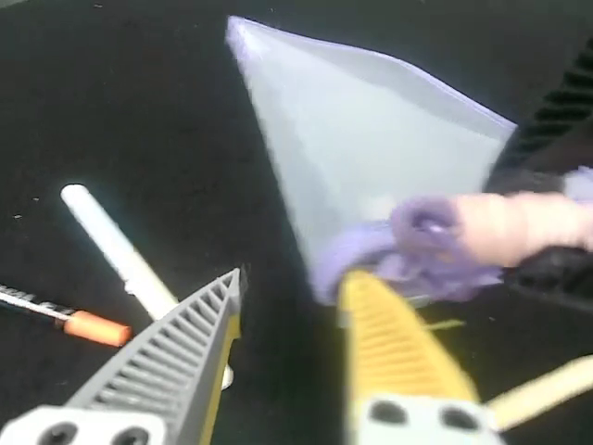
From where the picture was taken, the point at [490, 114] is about 11.4 inches away.
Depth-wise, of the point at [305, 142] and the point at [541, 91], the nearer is the point at [305, 142].
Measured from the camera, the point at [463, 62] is 12.9 inches away.
